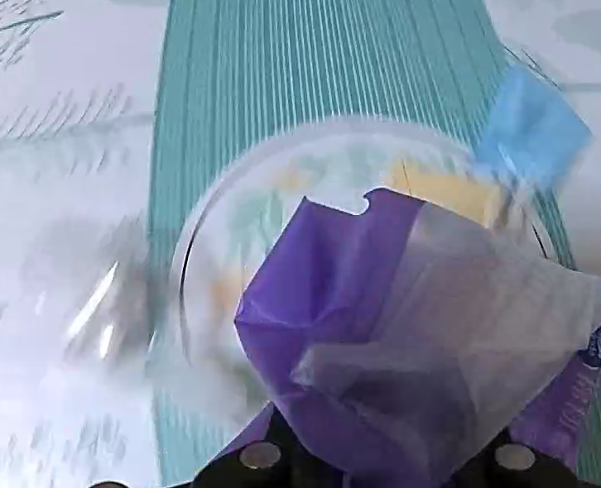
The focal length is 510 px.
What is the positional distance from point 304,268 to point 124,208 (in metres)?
0.198

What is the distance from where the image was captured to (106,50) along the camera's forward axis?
30.4cm

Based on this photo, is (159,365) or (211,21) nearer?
(159,365)

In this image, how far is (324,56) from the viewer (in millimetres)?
301

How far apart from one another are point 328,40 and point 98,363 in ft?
0.758

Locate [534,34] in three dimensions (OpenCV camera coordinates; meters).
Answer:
(0.164, -0.152, 0.317)

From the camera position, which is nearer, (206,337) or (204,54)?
(206,337)

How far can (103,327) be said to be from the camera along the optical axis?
9.30 inches

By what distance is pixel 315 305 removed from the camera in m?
0.083

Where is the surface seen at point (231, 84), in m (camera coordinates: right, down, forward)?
(-0.043, -0.093, 0.292)

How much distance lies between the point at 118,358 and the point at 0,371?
0.070 m

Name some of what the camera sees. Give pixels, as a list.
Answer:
- teal striped band (314, 45)

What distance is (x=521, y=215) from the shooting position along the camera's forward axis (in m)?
0.257

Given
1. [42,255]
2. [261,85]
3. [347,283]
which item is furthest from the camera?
[261,85]

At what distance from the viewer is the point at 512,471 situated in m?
0.068

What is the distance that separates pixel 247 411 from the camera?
0.223m

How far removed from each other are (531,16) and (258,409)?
12.76 inches

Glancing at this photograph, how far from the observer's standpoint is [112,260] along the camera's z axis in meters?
0.250
